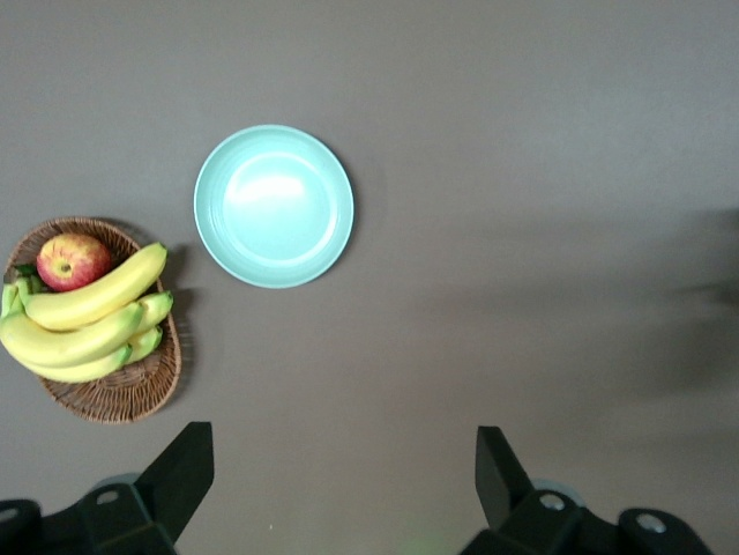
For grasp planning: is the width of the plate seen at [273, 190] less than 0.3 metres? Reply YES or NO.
YES.
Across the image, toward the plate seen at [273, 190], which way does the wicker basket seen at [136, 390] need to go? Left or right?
right
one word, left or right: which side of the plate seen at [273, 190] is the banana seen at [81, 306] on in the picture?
left
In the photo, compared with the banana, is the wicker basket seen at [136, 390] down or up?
down
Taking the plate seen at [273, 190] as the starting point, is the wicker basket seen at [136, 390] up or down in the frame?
down
